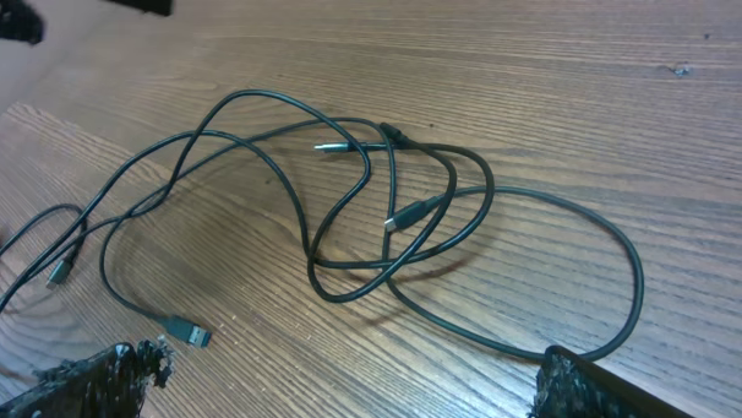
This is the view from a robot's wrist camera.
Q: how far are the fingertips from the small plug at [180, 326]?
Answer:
The small plug at [180, 326] is 24.5 cm away.
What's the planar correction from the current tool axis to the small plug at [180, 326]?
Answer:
Go 12.7 cm to the left and 12.8 cm down.
